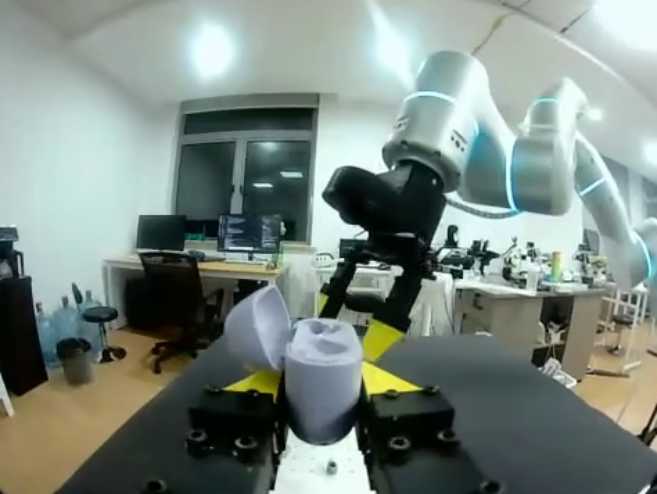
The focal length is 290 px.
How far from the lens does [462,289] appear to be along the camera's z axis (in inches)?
63.35

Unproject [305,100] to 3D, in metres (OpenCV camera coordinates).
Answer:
(-0.239, -1.583, 2.872)

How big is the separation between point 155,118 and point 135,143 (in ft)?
1.64

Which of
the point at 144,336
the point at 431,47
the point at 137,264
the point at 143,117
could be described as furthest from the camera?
the point at 143,117

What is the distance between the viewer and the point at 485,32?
1.45m

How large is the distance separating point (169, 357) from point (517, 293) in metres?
2.42

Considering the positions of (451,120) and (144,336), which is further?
(144,336)

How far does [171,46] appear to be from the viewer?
170.9 centimetres

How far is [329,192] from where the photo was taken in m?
0.27

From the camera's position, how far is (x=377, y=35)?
1.75 meters

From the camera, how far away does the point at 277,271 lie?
2205mm

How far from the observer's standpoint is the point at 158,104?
8.919ft

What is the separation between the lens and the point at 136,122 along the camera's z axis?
7.884 ft

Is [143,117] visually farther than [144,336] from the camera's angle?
Yes

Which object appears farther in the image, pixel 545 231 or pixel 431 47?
pixel 545 231

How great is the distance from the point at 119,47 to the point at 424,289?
9.263 ft

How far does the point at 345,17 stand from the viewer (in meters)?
1.57

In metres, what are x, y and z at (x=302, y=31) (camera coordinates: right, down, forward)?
(-0.179, -1.614, 1.742)

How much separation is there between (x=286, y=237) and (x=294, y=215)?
249mm

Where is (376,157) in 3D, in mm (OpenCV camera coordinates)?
(487, -907, 2840)

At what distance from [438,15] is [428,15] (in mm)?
68

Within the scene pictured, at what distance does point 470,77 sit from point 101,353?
2.57m

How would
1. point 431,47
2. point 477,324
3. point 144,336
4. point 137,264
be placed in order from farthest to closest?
point 144,336 > point 137,264 > point 431,47 > point 477,324
